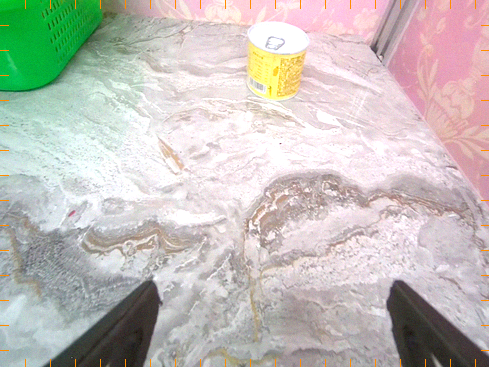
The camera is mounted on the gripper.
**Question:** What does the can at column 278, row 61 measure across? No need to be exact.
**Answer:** Approximately 7 centimeters.

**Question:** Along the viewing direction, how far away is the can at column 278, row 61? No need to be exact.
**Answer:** Approximately 27 centimeters.

